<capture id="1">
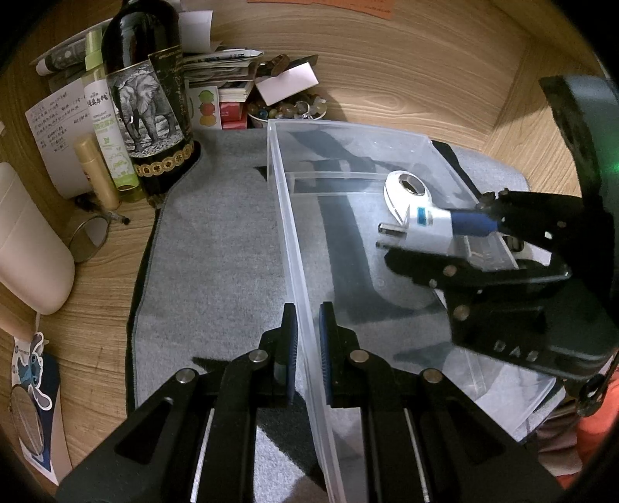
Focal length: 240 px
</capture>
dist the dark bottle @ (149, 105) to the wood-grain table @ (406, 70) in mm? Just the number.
372
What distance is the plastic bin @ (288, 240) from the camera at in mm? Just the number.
110
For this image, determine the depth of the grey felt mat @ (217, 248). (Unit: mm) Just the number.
187
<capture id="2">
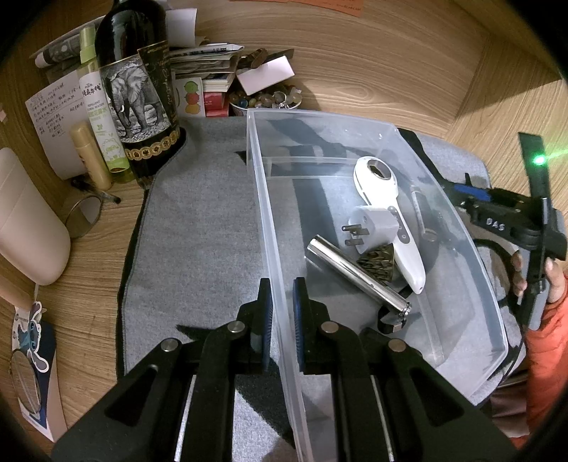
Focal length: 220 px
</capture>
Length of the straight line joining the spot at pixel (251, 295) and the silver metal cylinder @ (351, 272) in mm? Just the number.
80
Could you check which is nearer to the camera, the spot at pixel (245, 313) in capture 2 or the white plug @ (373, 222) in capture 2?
spot at pixel (245, 313) in capture 2
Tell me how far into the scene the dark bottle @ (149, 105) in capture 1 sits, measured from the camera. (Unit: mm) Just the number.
126
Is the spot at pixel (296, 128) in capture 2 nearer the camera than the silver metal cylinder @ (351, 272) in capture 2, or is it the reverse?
silver metal cylinder @ (351, 272) in capture 2
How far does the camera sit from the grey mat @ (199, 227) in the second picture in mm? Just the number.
188
